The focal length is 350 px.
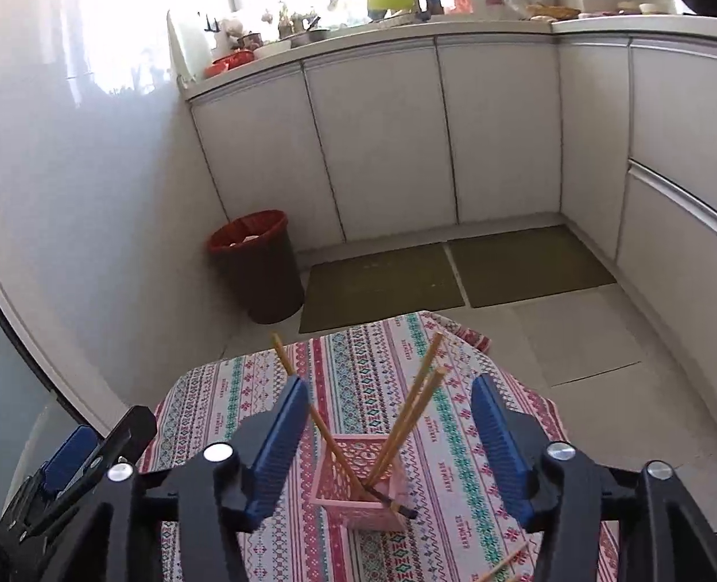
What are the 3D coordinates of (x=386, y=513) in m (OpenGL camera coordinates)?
(0.021, -0.202, -0.276)

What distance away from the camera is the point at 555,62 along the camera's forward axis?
827mm

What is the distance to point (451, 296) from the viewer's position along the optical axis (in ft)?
3.387

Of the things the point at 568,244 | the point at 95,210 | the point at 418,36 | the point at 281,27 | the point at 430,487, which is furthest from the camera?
the point at 281,27

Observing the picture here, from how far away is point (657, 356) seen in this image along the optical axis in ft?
2.097

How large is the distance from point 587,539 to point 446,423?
1.310 ft

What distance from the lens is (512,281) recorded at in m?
1.021

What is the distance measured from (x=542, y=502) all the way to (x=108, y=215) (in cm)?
83.6

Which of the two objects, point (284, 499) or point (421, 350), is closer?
point (284, 499)

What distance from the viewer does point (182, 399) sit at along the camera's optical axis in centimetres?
55.4

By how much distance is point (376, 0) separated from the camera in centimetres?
101.3

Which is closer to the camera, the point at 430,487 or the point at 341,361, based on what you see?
the point at 430,487

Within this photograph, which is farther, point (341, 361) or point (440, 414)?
point (341, 361)

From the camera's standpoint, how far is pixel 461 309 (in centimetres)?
97.4

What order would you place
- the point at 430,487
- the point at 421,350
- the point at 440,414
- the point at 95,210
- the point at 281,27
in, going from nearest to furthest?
1. the point at 430,487
2. the point at 440,414
3. the point at 421,350
4. the point at 95,210
5. the point at 281,27

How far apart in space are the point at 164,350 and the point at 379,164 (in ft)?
2.753

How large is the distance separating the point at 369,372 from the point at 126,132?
0.798m

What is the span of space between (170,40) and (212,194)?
584 millimetres

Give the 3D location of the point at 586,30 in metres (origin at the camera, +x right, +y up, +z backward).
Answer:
(0.575, 0.695, -0.589)

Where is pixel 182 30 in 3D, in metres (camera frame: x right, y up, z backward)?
(-0.626, 0.882, -0.853)

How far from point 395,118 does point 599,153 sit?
2.049 feet

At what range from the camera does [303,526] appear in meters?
0.343

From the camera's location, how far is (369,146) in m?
1.058
